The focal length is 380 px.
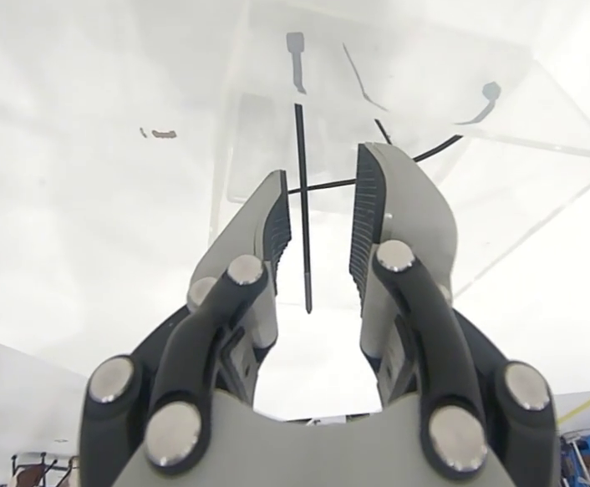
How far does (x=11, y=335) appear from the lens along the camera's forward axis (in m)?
0.28

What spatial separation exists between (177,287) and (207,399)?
0.17m

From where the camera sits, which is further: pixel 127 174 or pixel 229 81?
pixel 127 174

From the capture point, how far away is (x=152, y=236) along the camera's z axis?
7.21 inches

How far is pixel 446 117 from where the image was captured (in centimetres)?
12.1

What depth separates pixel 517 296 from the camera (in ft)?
0.81

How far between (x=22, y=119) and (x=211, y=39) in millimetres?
72

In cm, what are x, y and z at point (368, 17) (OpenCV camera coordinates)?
(2.0, -6.2, 9.1)

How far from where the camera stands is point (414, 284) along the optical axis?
8.1 cm

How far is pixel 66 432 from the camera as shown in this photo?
12.730 ft

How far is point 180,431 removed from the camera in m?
0.06

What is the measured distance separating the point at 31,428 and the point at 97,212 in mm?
4391

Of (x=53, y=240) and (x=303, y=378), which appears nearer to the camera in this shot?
(x=53, y=240)

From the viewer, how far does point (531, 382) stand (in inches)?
2.81

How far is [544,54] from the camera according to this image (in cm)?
10.0

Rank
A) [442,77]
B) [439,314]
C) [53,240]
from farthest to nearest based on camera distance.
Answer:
[53,240], [442,77], [439,314]

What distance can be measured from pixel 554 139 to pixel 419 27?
3.01 inches

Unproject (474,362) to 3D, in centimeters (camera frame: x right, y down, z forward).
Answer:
(3.5, 2.2, 7.5)

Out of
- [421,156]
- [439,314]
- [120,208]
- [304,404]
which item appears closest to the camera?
[439,314]

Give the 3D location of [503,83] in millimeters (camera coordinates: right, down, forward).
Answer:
(68, -52, 109)

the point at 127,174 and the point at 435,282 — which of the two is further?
the point at 127,174

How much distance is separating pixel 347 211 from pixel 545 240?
111mm

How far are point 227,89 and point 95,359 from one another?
295mm
